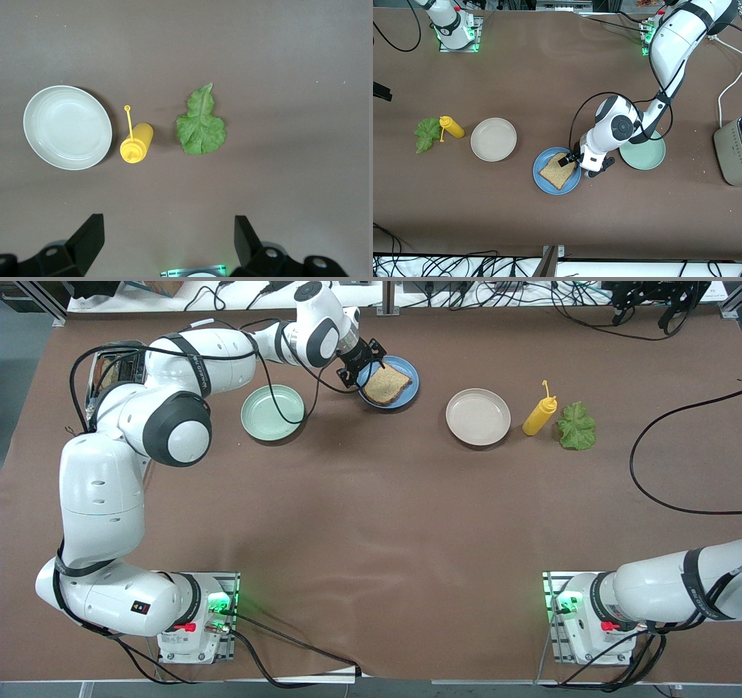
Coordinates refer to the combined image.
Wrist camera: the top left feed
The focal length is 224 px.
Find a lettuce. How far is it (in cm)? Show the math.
Location: (199, 122)
Endpoints: (190, 95), (207, 152)
Span in the image = √((207 - 190)² + (152 - 95)²) = 59 px
Physical span ≈ 14.3 cm
Distance from the camera = focal length · physical span / span in the image = 224 · 14.3 / 59 = 54.3 cm
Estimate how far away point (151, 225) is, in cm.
61.1
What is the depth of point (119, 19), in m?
0.467
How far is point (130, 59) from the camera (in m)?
0.490
